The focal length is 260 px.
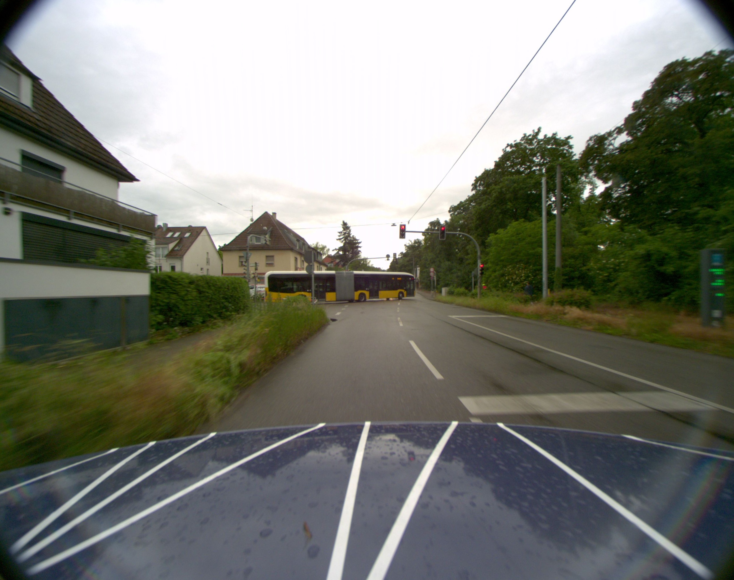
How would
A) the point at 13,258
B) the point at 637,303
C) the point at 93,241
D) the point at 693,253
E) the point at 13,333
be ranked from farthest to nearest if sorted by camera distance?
1. the point at 637,303
2. the point at 693,253
3. the point at 93,241
4. the point at 13,258
5. the point at 13,333

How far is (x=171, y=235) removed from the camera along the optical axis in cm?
4067

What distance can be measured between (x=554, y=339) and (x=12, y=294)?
1218 centimetres

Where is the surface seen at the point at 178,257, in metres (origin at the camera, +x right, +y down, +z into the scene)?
(-27.87, -5.20, 37.83)

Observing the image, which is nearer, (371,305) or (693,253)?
(693,253)

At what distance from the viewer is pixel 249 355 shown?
187 inches

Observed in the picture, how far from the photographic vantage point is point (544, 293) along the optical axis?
2055 centimetres

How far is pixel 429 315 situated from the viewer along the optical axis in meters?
14.5

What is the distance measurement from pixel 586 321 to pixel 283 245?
35.4 m

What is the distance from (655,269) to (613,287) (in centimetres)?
561

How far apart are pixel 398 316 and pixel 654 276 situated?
12.4m

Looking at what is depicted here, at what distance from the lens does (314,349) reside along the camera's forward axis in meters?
7.13

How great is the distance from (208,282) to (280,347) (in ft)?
19.6

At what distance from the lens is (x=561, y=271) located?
19.6 metres

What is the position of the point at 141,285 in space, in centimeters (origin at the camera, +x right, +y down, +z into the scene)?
(-587, -18, 667)

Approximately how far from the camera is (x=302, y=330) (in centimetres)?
742

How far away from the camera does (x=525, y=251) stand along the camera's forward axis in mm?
22778

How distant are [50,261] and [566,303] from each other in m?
19.2

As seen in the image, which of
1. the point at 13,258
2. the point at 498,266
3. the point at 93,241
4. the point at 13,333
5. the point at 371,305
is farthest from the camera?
the point at 498,266

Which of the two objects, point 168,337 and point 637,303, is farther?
point 637,303

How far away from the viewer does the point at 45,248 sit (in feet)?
27.2

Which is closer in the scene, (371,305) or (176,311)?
(176,311)

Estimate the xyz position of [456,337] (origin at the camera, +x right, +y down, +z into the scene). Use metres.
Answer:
(2.80, 1.41, 8.20)
